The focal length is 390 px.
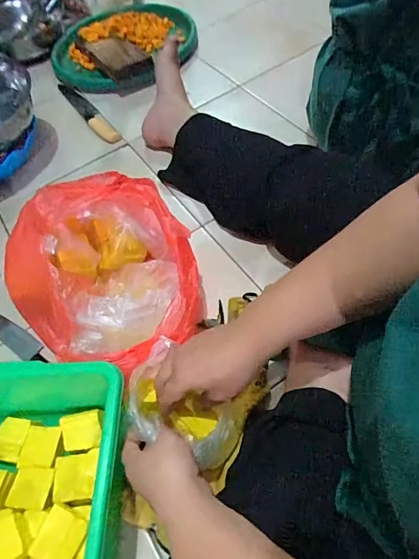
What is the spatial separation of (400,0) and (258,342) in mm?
410

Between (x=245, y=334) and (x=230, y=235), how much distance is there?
1.051 feet

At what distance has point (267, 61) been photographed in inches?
40.14

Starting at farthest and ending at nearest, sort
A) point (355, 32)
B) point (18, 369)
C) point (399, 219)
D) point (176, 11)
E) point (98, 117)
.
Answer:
point (176, 11), point (98, 117), point (355, 32), point (18, 369), point (399, 219)

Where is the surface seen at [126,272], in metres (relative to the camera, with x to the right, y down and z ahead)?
(-0.123, -0.011, 0.582)

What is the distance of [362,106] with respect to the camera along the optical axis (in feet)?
1.83

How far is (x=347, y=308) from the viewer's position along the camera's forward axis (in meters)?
0.36

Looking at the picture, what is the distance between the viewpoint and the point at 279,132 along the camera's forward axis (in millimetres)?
842

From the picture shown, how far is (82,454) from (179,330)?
189mm

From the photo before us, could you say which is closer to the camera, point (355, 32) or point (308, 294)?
point (308, 294)

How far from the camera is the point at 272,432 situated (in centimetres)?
45.6

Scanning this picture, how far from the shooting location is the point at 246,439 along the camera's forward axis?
1.557 ft

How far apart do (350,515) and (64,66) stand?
3.681 ft

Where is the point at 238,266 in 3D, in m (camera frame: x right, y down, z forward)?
(0.047, -0.021, 0.642)

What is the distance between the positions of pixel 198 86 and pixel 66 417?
2.453 feet

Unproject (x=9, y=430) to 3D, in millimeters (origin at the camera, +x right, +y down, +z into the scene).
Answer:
(-256, 192, 500)

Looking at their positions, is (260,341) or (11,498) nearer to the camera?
(260,341)

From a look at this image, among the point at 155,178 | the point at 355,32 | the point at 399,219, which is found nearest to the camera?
the point at 399,219

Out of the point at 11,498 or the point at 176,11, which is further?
the point at 176,11

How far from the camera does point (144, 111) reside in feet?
2.87

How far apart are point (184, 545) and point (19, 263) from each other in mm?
435

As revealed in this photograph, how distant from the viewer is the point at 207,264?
689mm

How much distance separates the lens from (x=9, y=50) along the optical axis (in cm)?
102.6
